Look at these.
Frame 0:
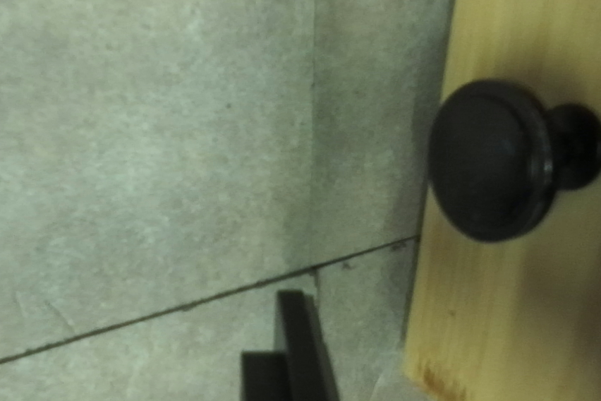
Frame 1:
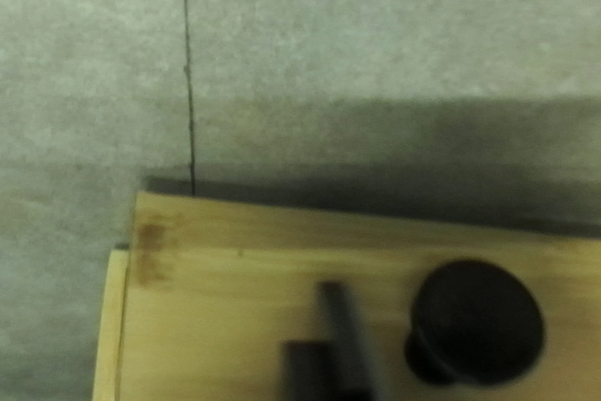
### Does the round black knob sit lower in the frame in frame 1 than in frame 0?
yes

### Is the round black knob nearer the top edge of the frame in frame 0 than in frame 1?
yes

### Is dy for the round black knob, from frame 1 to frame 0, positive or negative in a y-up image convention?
positive

